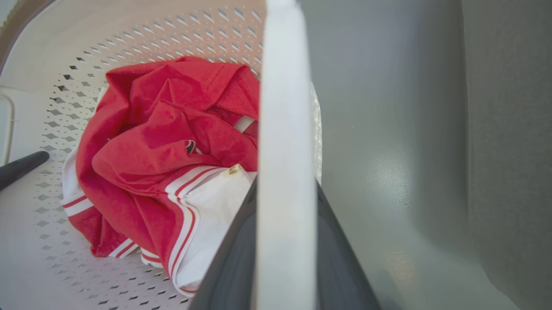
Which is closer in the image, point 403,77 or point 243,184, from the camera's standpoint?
point 243,184

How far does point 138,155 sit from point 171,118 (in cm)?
3.3

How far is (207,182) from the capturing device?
5.93 inches

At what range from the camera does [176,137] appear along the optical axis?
14.7 centimetres

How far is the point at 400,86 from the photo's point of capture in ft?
0.589

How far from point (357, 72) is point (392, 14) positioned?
0.202ft

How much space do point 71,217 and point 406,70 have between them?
32.2 cm

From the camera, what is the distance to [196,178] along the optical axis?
152mm

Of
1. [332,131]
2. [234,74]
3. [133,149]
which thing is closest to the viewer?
[133,149]

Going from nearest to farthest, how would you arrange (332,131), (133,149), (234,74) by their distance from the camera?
(133,149)
(234,74)
(332,131)

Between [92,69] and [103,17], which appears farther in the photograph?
[92,69]

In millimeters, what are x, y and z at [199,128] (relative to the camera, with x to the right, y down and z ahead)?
(-58, -20, 162)

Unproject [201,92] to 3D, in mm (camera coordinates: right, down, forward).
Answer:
(-58, -49, 165)

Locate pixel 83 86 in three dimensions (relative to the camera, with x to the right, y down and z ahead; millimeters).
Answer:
(-196, -70, 207)

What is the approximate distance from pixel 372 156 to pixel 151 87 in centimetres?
19.5

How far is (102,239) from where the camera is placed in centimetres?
19.6

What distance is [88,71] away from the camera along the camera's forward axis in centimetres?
19.8

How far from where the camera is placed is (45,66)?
0.578 feet

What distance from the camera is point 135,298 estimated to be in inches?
5.93

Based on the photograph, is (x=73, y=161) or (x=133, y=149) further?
(x=73, y=161)

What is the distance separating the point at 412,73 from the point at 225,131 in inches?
6.51

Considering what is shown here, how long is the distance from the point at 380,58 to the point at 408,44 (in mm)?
25

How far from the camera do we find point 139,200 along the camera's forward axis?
163 mm
